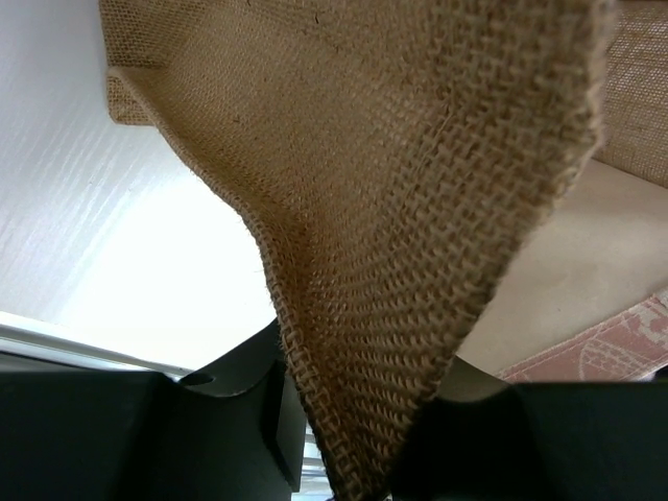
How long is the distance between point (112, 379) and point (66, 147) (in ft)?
0.785

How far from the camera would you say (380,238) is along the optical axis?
0.262ft

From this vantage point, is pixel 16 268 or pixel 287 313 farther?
pixel 16 268

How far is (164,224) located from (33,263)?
0.076m

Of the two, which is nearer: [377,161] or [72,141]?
[377,161]

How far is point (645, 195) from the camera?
0.824 ft

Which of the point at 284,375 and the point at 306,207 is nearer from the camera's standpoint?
the point at 284,375

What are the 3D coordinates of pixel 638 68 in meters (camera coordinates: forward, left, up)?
(0.253, -0.188, 0.115)

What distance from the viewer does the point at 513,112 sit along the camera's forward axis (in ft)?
0.187

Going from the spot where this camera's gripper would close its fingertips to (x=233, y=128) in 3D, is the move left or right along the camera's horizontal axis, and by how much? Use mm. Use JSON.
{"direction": "left", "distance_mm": 41}

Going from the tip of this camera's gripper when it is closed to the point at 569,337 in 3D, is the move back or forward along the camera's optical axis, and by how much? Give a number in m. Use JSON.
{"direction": "forward", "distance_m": 0.048}

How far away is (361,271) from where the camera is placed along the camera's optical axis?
0.274 ft

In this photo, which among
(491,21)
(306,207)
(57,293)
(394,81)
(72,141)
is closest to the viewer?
(491,21)

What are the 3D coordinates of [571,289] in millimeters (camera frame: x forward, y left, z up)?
(216, -124, -20)

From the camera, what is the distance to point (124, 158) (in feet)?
0.788

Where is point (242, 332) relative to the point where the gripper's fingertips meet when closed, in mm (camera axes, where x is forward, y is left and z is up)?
(191, 82, -49)

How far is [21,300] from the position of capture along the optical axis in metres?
0.243

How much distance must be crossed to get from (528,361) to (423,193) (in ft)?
0.499

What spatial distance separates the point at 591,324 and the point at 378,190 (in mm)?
174

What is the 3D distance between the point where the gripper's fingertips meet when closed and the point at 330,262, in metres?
0.058

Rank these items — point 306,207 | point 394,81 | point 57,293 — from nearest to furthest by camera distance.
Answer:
point 394,81 < point 306,207 < point 57,293

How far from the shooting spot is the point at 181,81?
0.665ft

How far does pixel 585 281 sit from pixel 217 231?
233mm

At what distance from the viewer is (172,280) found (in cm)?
28.8

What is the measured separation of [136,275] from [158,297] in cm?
2.4

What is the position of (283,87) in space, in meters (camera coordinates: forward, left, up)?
(0.131, 0.018, 0.053)

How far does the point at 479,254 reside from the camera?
61 mm
